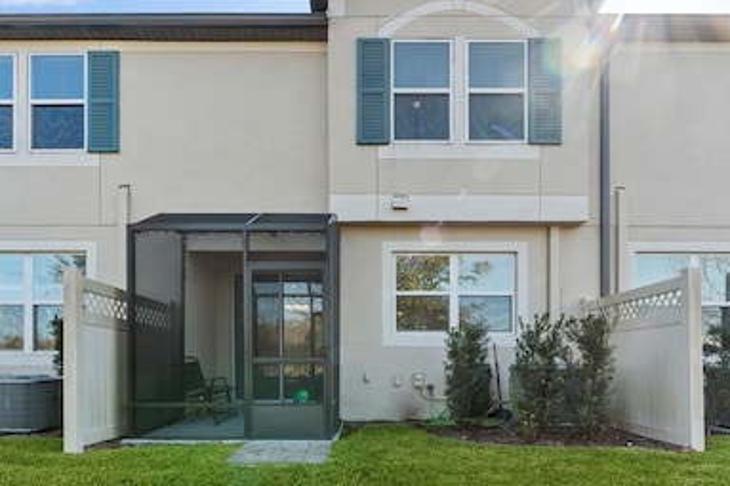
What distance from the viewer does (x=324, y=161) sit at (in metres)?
9.79

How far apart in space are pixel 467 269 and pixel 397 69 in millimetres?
3044

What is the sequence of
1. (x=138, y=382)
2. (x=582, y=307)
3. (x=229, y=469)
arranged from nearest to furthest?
(x=229, y=469) < (x=138, y=382) < (x=582, y=307)

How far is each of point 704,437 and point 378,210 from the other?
492 centimetres

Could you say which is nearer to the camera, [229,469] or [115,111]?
[229,469]

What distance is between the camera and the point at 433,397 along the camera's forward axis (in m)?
9.16

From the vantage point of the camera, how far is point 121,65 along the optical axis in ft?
32.2

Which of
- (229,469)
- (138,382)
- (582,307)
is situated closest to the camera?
(229,469)

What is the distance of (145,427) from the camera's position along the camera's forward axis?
7845 mm

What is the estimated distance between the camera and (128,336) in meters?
7.87

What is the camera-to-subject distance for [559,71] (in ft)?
30.9

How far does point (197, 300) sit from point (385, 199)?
365 cm

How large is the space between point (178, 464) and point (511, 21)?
290 inches

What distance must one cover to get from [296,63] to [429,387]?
516cm

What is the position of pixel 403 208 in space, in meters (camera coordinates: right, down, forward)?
(0.53, -0.46, 9.17)

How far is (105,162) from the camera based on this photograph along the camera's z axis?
969cm

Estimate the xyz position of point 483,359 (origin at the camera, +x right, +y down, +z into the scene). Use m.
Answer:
(1.60, 1.58, 8.67)

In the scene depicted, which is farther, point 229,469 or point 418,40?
point 418,40

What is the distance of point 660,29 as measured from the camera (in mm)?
9753

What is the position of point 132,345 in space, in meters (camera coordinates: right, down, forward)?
(-2.83, 1.26, 7.82)

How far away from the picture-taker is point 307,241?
30.3 feet

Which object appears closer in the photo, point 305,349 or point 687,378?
point 687,378

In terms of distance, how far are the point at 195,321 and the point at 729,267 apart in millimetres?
8257
